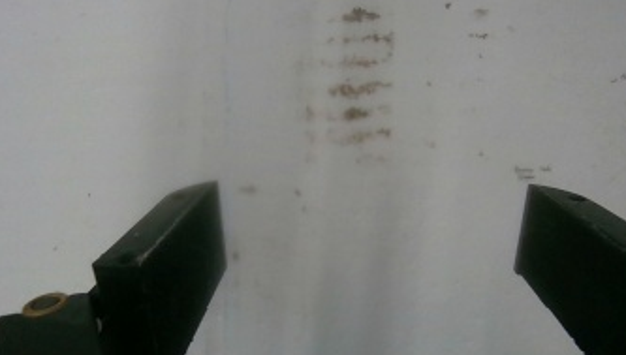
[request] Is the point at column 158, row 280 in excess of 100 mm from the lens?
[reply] no
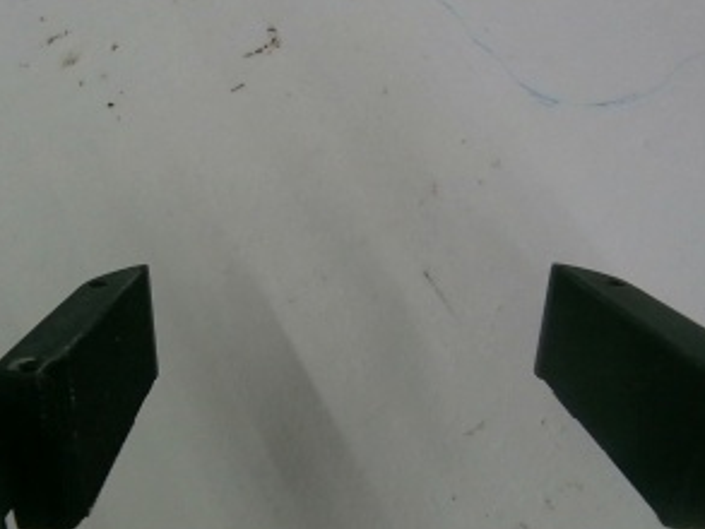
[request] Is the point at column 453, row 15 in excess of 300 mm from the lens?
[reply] no
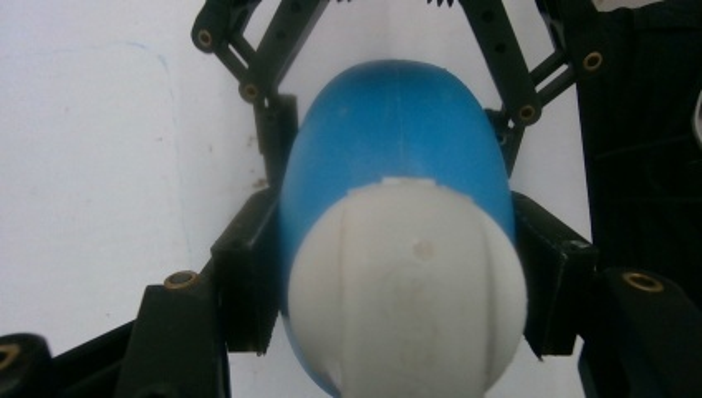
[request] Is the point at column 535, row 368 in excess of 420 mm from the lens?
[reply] no
